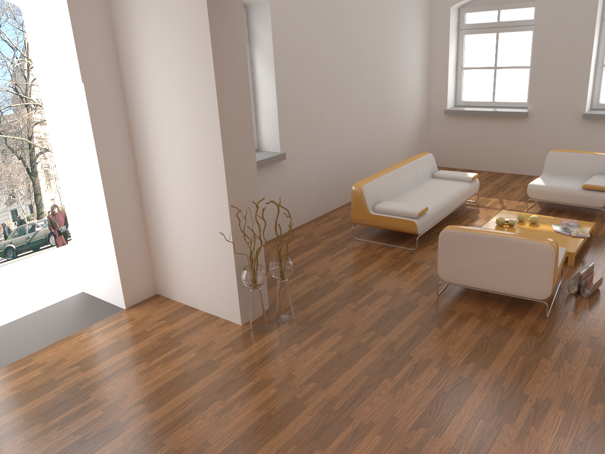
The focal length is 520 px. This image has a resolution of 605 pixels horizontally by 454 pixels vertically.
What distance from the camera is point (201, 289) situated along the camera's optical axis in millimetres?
4563

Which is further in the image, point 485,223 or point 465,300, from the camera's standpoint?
point 485,223

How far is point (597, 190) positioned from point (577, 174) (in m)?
0.65

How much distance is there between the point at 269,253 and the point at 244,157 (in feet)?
6.43

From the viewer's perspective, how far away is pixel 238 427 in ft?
10.5

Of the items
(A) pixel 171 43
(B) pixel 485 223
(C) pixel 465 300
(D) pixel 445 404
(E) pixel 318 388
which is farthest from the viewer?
(B) pixel 485 223

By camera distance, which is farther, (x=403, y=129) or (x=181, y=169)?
(x=403, y=129)

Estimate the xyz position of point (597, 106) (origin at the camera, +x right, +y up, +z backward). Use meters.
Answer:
(4.39, 1.80, -7.79)

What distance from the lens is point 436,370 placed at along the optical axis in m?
3.62

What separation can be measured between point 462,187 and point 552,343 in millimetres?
3117

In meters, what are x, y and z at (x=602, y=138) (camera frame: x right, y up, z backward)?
(4.35, 1.28, -7.58)

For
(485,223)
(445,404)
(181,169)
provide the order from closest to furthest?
(445,404) < (181,169) < (485,223)

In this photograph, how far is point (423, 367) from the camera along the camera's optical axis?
3.66 metres

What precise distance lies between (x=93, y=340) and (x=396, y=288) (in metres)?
2.66

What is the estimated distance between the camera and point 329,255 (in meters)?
5.68

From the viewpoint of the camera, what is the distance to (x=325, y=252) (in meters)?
5.77

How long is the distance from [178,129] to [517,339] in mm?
3058

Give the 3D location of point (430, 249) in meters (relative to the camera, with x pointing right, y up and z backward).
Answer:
(1.39, -0.24, -5.69)

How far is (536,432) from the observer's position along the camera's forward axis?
9.87 ft

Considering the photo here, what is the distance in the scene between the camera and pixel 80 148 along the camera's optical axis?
4.42 metres

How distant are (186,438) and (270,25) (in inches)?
170

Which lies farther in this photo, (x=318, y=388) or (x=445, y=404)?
(x=318, y=388)

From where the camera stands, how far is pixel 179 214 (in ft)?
14.6
